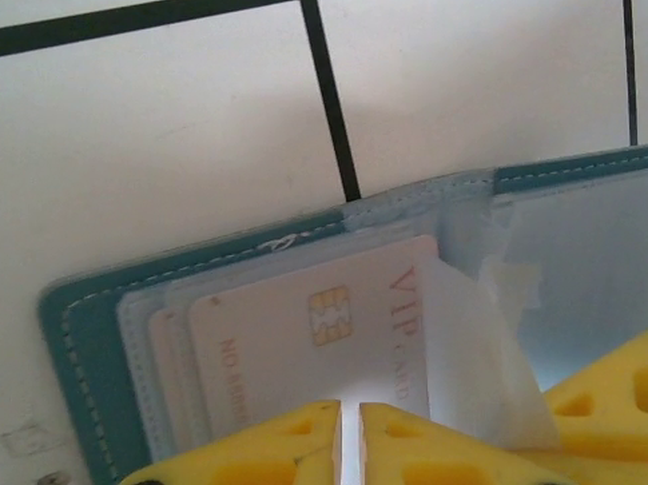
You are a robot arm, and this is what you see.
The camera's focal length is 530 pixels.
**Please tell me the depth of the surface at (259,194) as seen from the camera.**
10.5 centimetres

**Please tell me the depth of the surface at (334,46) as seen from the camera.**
10.6 centimetres

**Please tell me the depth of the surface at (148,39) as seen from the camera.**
9.0 centimetres

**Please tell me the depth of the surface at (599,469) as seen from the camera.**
7.5 centimetres

